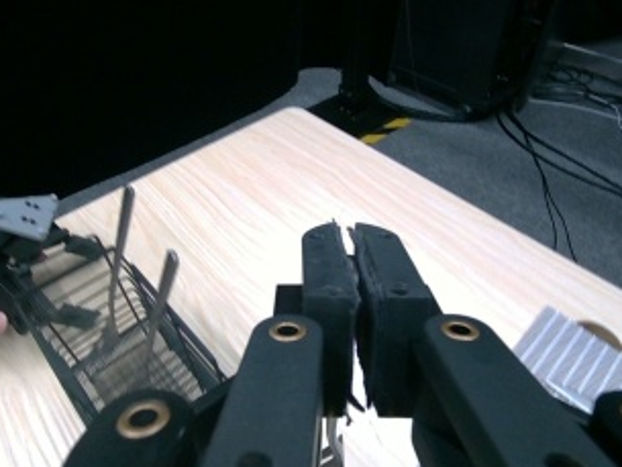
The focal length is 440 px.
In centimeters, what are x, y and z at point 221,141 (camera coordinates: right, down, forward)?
(-13.9, -14.3, 68.7)

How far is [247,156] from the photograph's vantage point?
66.2 cm

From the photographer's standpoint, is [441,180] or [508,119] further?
[508,119]

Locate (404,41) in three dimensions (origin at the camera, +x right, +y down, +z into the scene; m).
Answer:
(0.379, -0.776, 1.785)

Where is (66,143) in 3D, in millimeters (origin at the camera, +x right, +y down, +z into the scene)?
(-638, -234, 1143)

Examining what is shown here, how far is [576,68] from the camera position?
208.0 cm

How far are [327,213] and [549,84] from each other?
1.91 m

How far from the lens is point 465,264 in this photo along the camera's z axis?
20.02 inches

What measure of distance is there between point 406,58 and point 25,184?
1.46 m

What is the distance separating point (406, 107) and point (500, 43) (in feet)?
1.38

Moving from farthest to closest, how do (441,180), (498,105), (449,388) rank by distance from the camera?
(498,105), (441,180), (449,388)

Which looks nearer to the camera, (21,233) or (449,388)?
(449,388)

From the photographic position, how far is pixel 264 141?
2.253 feet

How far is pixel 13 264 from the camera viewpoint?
0.41m

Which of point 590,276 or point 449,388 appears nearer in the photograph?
point 449,388

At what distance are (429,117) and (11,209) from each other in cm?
167.2

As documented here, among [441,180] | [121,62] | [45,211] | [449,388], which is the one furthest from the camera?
[441,180]

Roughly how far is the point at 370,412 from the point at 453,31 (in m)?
1.61

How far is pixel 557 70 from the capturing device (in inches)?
82.56

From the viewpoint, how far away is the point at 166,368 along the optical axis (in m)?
0.42

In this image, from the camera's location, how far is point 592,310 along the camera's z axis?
0.46m

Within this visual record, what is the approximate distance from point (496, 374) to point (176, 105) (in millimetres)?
1381

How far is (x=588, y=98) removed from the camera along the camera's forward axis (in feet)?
6.30
